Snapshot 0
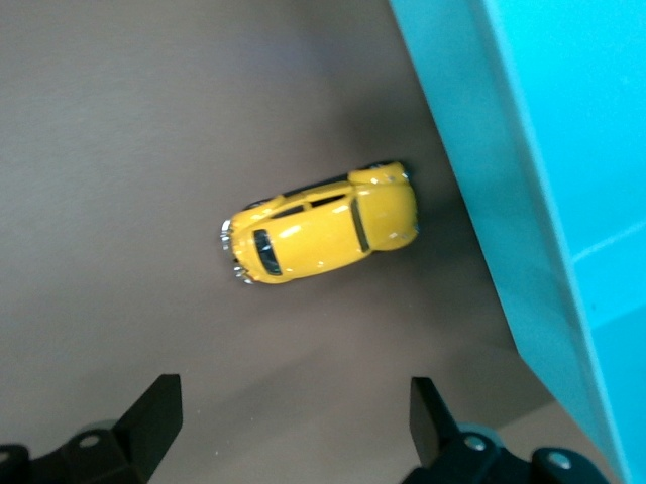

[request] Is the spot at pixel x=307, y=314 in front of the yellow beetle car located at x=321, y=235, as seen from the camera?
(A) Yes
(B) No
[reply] (B) No
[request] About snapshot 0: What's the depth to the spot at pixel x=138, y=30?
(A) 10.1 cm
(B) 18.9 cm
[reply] (B) 18.9 cm
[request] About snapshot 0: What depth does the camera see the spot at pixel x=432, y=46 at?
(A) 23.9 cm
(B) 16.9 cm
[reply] (B) 16.9 cm
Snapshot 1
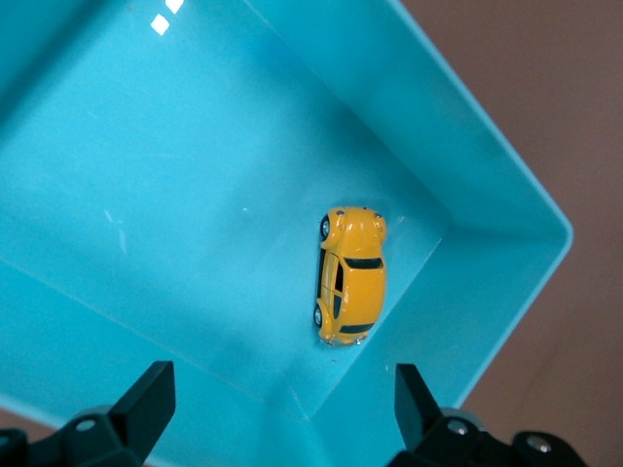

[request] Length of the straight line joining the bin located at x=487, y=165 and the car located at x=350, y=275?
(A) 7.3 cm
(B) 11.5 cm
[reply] (B) 11.5 cm
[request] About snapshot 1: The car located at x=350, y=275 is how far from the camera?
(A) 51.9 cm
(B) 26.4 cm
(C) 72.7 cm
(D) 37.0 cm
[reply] (B) 26.4 cm
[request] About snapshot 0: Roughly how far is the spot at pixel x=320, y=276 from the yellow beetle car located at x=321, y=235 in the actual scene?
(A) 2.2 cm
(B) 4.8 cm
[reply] (B) 4.8 cm
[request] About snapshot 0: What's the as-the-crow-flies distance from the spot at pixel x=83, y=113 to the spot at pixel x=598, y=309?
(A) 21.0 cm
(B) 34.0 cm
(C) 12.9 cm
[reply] (B) 34.0 cm
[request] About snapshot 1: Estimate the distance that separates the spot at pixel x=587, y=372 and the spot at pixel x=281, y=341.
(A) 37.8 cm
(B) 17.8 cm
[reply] (A) 37.8 cm
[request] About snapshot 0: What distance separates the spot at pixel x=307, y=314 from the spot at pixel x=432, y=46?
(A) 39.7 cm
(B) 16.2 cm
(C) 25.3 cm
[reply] (B) 16.2 cm
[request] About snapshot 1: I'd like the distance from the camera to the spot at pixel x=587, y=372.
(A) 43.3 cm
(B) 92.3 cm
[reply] (A) 43.3 cm
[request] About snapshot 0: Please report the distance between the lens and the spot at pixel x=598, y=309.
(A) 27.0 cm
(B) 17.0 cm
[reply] (A) 27.0 cm
